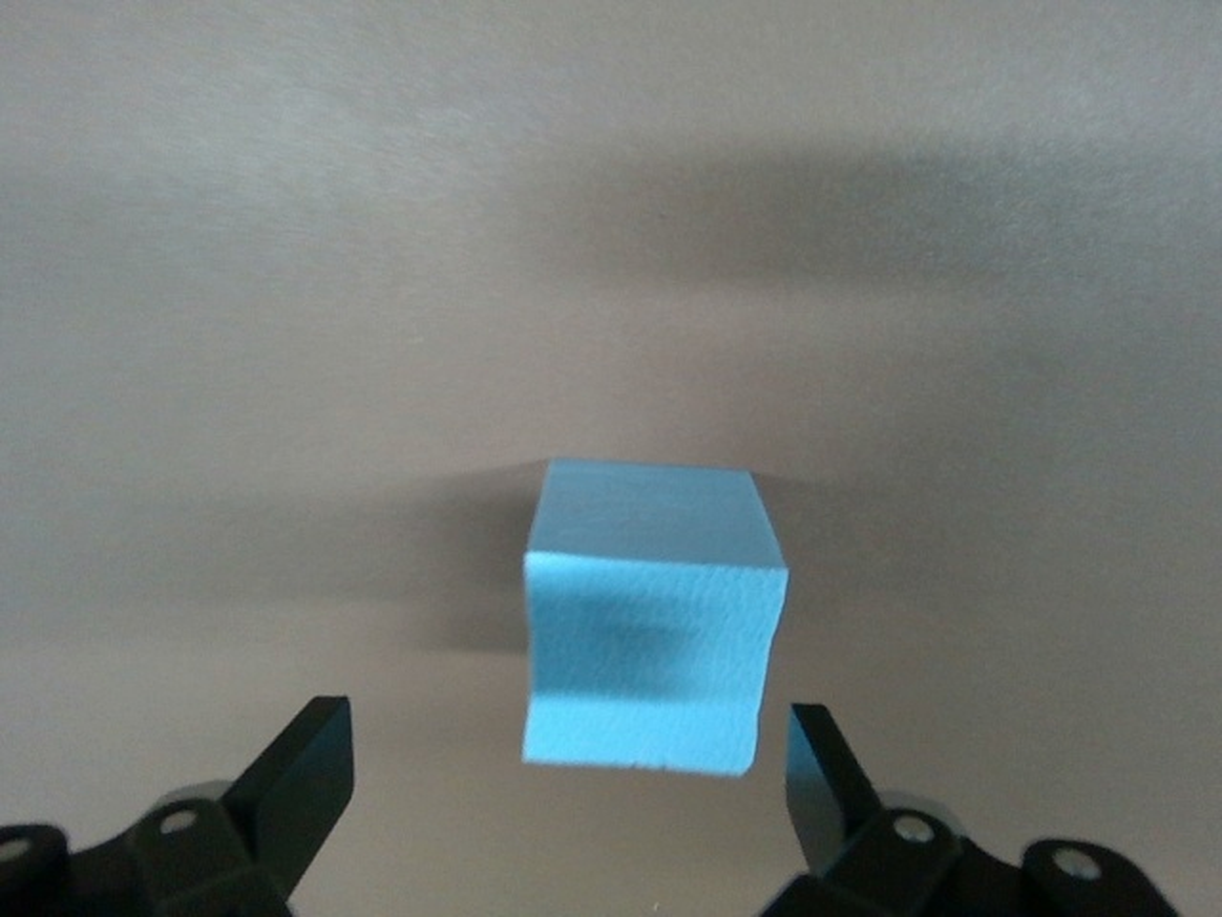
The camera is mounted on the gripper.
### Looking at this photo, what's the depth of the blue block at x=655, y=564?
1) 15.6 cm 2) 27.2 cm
1

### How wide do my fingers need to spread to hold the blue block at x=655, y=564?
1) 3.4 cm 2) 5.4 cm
2

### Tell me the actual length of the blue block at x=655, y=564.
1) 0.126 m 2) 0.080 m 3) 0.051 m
2

